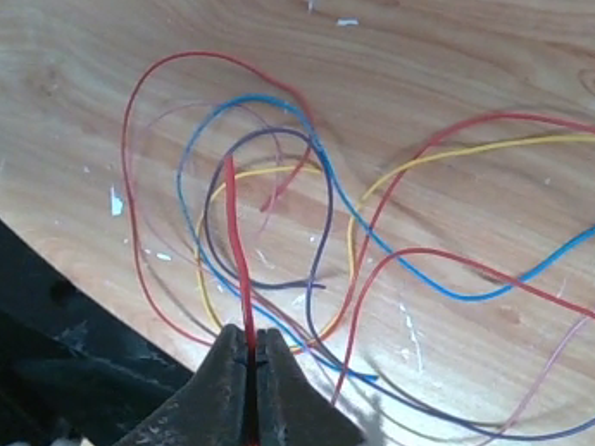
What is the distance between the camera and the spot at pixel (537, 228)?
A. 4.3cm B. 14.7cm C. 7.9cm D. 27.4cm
D
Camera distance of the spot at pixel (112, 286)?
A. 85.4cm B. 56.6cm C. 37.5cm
C
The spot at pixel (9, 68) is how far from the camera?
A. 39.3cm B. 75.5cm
A
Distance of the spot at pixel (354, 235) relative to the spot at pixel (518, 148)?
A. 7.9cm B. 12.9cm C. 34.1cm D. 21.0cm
A
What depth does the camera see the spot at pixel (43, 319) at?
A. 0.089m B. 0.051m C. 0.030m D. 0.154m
D
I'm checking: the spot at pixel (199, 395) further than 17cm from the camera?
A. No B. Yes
A
